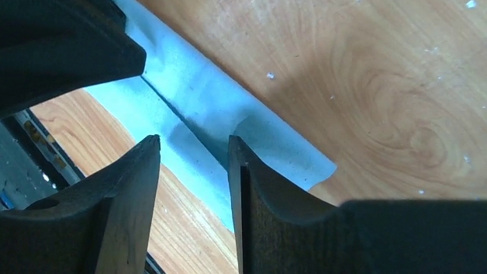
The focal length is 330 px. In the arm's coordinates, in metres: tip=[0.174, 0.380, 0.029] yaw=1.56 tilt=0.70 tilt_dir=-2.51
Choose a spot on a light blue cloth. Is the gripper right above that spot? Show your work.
Light blue cloth: pixel (183, 103)
Going straight down, the gripper lands at: (201, 136)
Error right in the picture ≈ -0.009 m
Error up in the picture ≈ 0.015 m
Picture right, in the arm's axes = (cos(yaw), sin(yaw)) = (cos(1.56), sin(1.56)) = (0.011, 1.000)
Picture up, in the arm's axes = (-sin(yaw), cos(yaw)) = (-1.000, 0.011)
Move = error right · picture right + error up · picture up = -0.009 · (0.011, 1.000) + 0.015 · (-1.000, 0.011) = (-0.015, -0.009) m
Goal = tip + move = (0.174, 0.380) + (-0.015, -0.009) = (0.159, 0.371) m
Distance to move = √((-0.015)² + (-0.009)²) = 0.017 m
Lined up (within 0.02 m)? 0.017 < 0.02, so yes
